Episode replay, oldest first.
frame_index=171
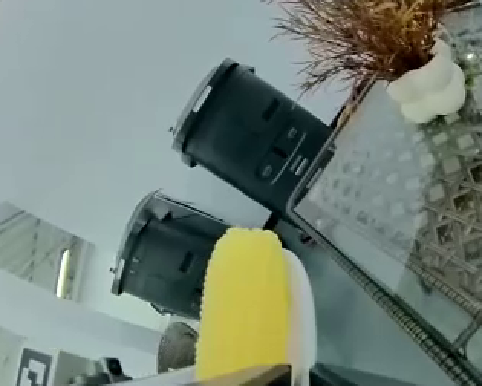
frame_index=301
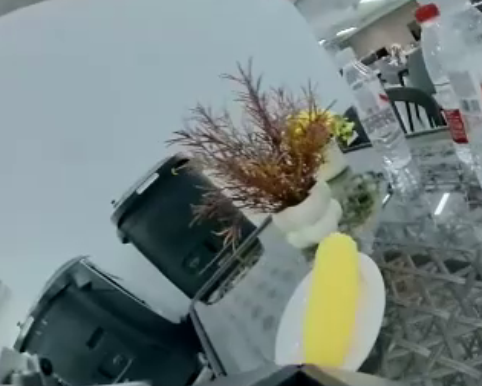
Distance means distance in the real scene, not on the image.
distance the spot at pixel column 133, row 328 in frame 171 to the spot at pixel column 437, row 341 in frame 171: 5.4 feet
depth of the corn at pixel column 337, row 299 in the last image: 0.6 feet
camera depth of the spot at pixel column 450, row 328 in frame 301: 0.4 feet
